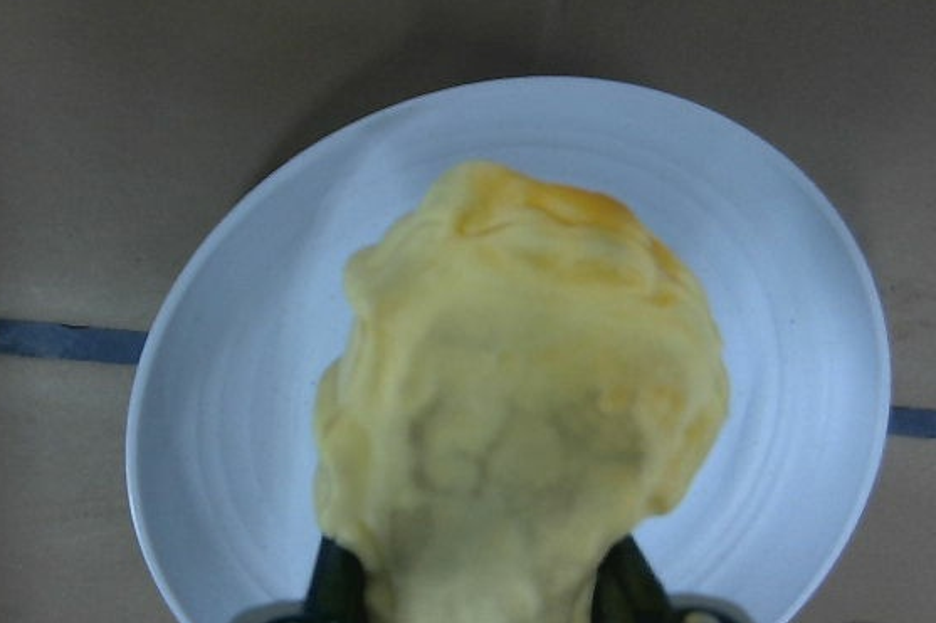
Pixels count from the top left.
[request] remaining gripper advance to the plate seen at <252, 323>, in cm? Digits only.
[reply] 4.2
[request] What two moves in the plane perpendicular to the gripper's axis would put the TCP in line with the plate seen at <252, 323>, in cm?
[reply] 5.3 left and 4.2 up
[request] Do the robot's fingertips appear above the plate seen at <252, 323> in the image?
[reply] no
